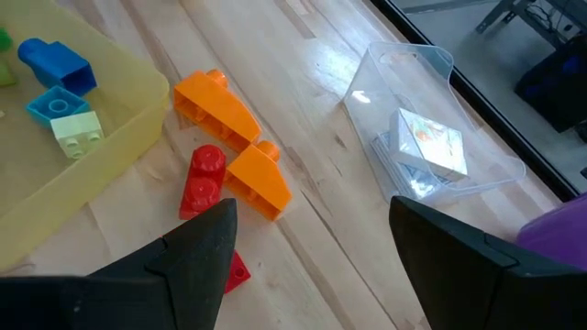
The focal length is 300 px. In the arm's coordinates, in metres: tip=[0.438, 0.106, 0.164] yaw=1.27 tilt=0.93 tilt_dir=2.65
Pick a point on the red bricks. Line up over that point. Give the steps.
Red bricks: at (206, 179)
Where the gripper would land: (255, 288)
Offset right in the picture ≈ -0.051 m
Offset up in the picture ≈ 0.078 m
Picture right, in the arm's axes = (cos(yaw), sin(yaw)) = (cos(1.27), sin(1.27)) = (0.296, 0.955)
Picture up, in the arm's axes = (-sin(yaw), cos(yaw)) = (-0.955, 0.296)
Move = offset right · picture right + offset up · picture up = -0.051 · (0.296, 0.955) + 0.078 · (-0.955, 0.296) = (-0.090, -0.026) m
Target = tip + move = (0.438, 0.106) + (-0.090, -0.026) = (0.348, 0.080) m
Length of the move = √((-0.090)² + (-0.026)²) = 0.094 m
Lined up before moving (within 0.02 m)? 0.094 ≥ 0.02, so no
